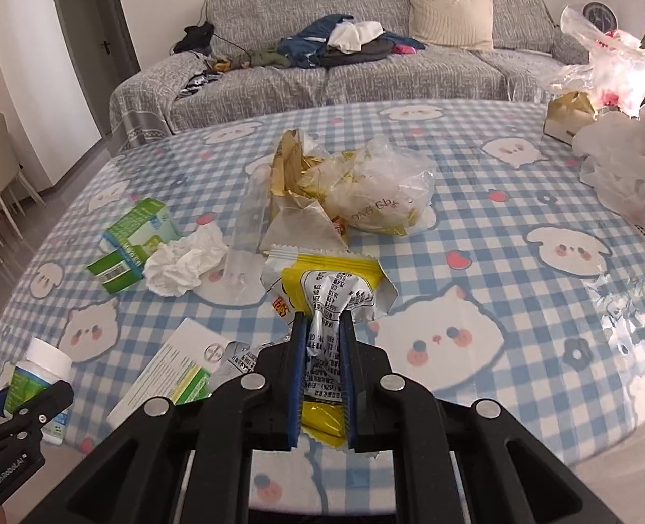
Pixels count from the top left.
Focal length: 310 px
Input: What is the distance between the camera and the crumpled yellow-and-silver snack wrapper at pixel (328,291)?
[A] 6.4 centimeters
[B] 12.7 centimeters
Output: [B]
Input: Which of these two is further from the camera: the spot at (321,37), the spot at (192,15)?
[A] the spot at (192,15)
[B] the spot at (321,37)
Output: [A]
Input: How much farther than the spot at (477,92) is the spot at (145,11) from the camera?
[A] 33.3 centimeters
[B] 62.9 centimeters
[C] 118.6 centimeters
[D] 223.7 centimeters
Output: [A]
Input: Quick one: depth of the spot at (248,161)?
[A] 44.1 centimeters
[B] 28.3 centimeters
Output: [A]
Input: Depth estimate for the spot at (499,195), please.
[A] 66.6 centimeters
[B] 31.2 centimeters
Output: [B]
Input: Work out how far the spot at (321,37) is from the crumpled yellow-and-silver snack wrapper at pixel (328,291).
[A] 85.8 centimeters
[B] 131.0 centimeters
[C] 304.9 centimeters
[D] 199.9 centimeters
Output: [B]
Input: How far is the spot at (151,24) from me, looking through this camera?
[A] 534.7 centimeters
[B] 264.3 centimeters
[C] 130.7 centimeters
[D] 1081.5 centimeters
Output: [C]
